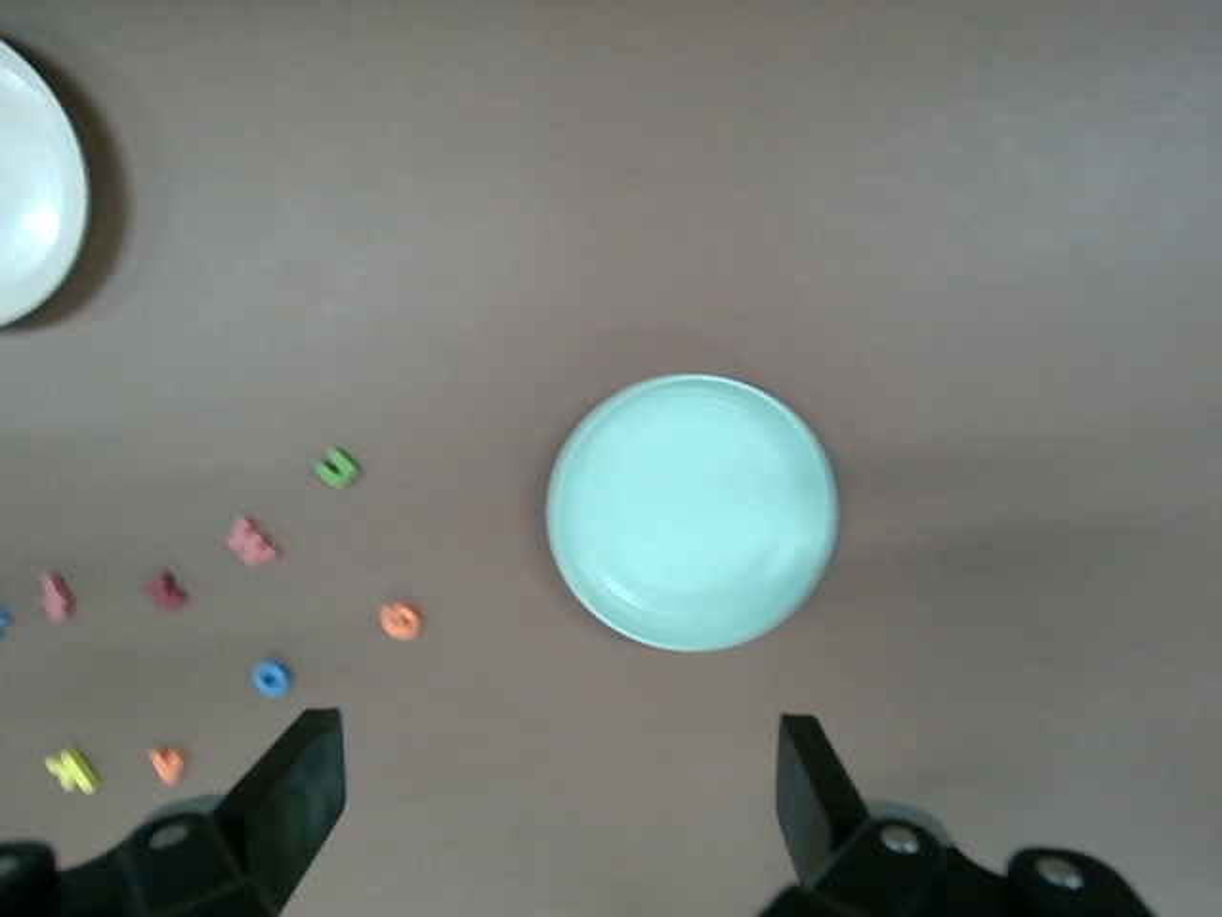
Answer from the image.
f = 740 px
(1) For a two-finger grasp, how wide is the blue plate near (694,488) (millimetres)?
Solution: Around 202 mm
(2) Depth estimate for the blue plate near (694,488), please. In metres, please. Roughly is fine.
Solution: Around 0.54 m
